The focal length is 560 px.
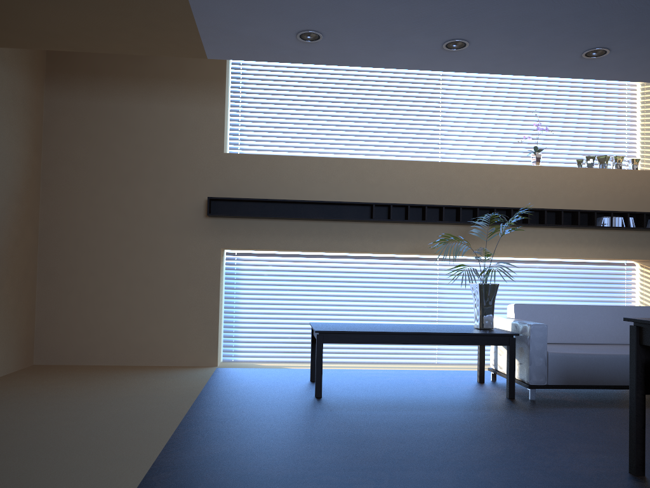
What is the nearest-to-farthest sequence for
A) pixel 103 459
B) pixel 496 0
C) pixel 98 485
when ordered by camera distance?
pixel 98 485
pixel 103 459
pixel 496 0

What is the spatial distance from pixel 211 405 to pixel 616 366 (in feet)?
12.1

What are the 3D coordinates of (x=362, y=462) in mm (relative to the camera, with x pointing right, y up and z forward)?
(219, -1200, 3324)

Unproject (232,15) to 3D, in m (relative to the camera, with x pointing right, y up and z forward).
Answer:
(-0.70, 1.82, 4.22)

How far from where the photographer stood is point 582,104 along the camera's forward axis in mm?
7486

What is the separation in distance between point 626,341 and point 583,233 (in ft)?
5.26

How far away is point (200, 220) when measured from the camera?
6.67 metres

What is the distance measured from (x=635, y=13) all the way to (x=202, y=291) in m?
4.99

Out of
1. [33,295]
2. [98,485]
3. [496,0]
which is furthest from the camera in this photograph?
[33,295]

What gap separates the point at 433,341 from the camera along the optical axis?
204 inches

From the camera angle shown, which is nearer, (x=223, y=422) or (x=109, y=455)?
(x=109, y=455)

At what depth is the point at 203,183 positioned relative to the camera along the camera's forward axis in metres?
6.69

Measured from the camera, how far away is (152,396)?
4.97m

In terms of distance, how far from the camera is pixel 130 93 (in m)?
6.65

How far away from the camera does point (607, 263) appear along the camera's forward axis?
24.5ft

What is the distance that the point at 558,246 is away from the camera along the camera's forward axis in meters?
7.03

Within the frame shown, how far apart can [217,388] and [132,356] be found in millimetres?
1717

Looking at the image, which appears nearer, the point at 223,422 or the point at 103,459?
the point at 103,459

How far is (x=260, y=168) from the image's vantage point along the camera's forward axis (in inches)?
266

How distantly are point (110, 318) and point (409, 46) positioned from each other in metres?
4.45

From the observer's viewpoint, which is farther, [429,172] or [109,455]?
[429,172]

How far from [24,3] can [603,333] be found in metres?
6.10

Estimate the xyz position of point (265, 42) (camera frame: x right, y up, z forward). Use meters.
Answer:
(-0.50, 1.80, 4.70)
